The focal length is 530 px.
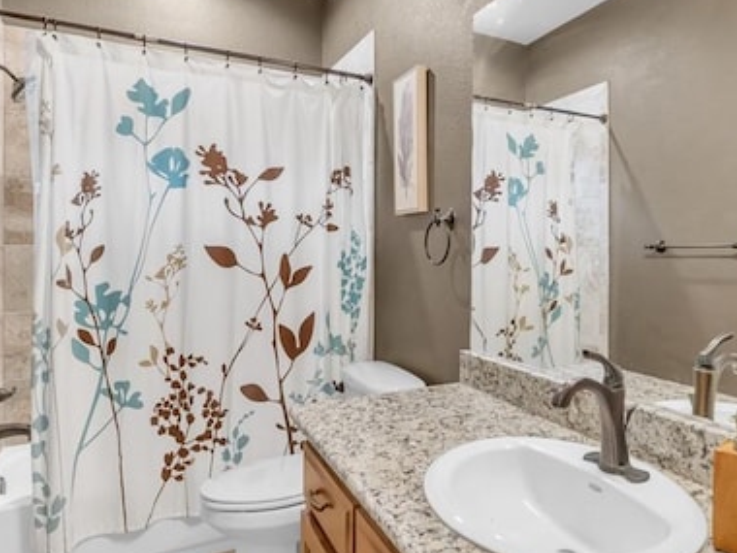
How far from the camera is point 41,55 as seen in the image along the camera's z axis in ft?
6.27

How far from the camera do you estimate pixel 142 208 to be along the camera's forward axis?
2034mm

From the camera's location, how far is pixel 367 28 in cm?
243

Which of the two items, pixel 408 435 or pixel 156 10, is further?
pixel 156 10

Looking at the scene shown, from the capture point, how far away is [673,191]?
911mm

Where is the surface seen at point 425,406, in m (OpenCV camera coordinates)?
(0.15, 0.33, 1.35)

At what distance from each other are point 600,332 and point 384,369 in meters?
1.14

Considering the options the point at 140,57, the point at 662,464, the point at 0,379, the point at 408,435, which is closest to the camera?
the point at 662,464

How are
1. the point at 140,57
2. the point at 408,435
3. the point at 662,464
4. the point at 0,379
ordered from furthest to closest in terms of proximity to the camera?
the point at 0,379
the point at 140,57
the point at 408,435
the point at 662,464

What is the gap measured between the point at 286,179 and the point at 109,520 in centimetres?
139

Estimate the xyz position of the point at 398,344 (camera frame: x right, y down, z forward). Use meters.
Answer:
(0.14, 0.27, 2.16)

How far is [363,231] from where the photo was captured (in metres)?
2.34

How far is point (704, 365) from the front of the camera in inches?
33.5

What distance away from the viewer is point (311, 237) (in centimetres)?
223

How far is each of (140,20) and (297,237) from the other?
147 cm

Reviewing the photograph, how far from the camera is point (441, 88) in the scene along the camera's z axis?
1.80 m

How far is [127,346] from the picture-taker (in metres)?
2.03

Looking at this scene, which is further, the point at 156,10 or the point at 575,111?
the point at 156,10

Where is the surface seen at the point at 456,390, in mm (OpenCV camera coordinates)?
(262, 328, 1505)

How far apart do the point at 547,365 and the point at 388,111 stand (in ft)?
4.39

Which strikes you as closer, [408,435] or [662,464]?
[662,464]

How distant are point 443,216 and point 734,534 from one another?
130 centimetres

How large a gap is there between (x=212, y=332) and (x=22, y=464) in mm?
1034
